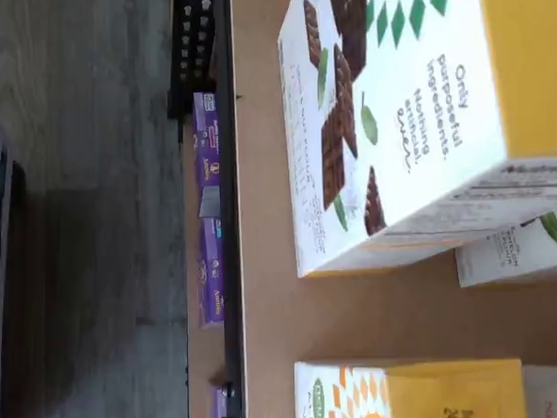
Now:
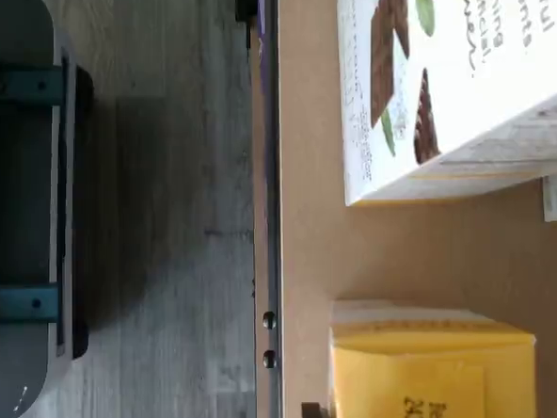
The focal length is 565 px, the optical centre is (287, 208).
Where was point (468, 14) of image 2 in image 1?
[403, 132]
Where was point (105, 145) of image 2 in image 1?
[34, 237]
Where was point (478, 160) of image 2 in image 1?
[411, 232]
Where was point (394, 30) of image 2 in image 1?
[343, 137]
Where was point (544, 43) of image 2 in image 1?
[456, 153]
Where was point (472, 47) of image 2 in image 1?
[407, 153]
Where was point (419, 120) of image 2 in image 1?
[368, 203]
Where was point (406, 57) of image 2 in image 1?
[355, 157]
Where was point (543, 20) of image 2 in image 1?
[454, 139]
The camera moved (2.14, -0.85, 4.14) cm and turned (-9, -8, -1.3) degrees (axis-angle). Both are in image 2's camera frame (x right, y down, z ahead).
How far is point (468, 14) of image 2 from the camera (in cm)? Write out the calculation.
Same point in image 1: (403, 132)
Lens distortion: small
Without the rotation = (403, 132) rotated by (9, 8, 1.3) degrees = (497, 37)
Parallax in x = 497 - 468 = 29 px
Pixels from centre = 497 - 287 = 210 px
Depth = (focal length * move right - pixels from centre * move ahead) / parallax = (565 * 2.14 - 210 * 4.14) / 29 = (1209.1 - 869.4) / 29 = 339.7 / 29 = 11.7 cm
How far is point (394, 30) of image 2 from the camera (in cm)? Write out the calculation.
Same point in image 1: (343, 137)
Lens distortion: small
Without the rotation = (343, 137) rotated by (9, 8, 1.3) degrees = (431, 43)
Parallax in x = 431 - 394 = 37 px
Pixels from centre = 431 - 287 = 144 px
Depth = (focal length * move right - pixels from centre * move ahead) / parallax = (565 * 2.14 - 144 * 4.14) / 37 = (1209.1 - 596.16) / 37 = 612.94 / 37 = 16.6 cm
